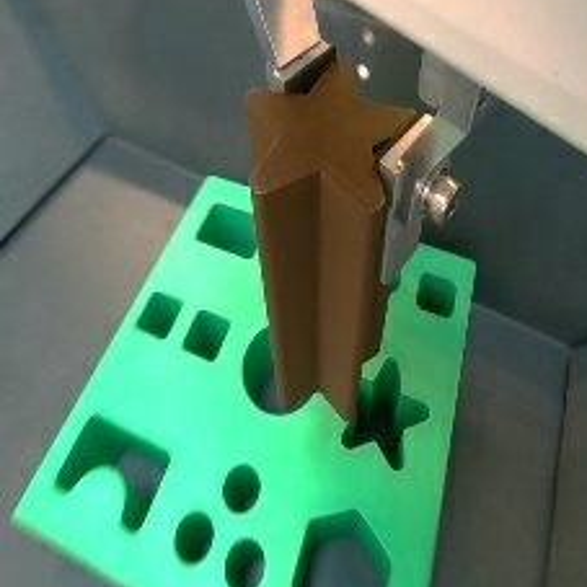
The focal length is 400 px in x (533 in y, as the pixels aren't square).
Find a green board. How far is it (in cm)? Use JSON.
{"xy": [169, 479], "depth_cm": 23.4}
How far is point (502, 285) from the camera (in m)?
0.324
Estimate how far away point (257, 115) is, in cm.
12.4
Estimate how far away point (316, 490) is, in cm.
23.0
